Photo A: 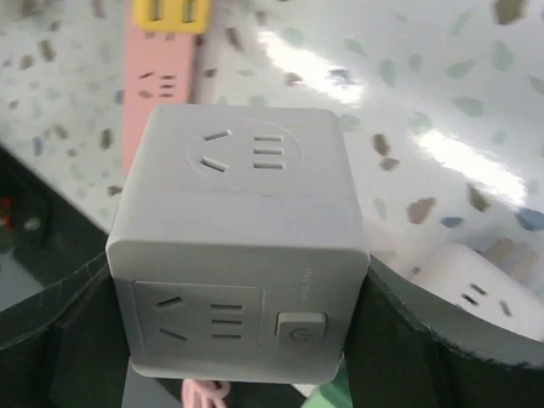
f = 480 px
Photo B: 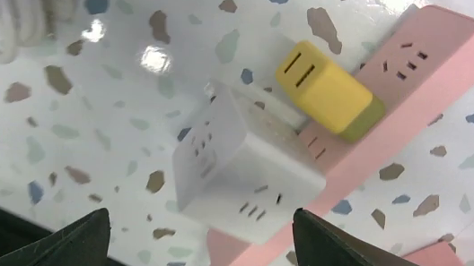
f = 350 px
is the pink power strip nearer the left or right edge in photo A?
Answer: Left.
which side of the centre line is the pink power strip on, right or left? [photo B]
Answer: Right.
